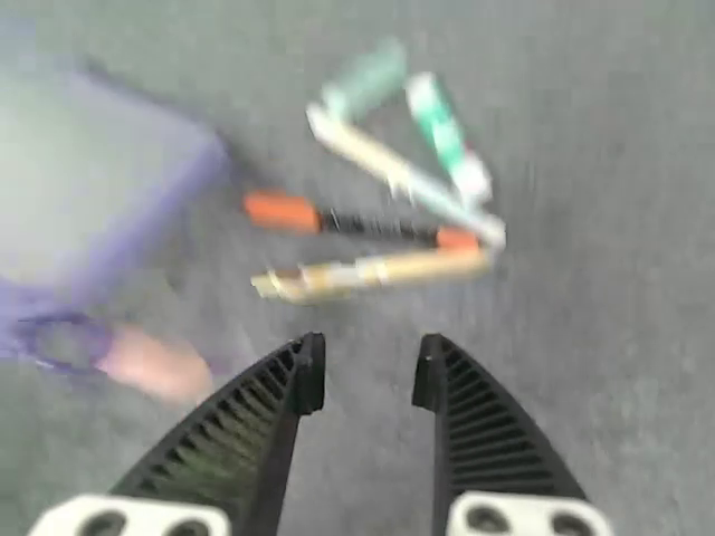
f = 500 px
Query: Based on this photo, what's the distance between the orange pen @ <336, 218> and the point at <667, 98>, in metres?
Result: 0.257
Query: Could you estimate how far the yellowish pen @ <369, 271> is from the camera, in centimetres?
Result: 31.9
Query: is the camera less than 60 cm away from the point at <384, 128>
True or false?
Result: true
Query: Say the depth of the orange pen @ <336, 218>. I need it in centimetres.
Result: 32.6
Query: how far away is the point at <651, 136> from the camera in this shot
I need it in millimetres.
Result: 357
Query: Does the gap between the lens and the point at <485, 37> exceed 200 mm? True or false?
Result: true
